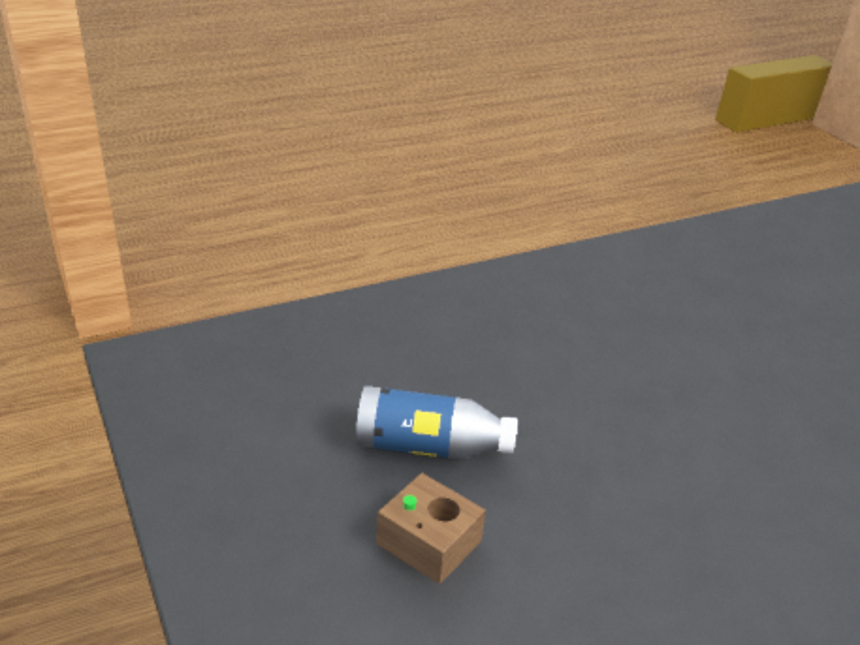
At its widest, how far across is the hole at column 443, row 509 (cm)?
2.5
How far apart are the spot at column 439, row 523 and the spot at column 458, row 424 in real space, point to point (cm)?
10.6
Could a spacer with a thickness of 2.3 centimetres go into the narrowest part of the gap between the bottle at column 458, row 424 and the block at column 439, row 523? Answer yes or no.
yes
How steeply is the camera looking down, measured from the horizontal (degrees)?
35
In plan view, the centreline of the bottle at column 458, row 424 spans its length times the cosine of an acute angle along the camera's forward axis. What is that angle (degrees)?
86
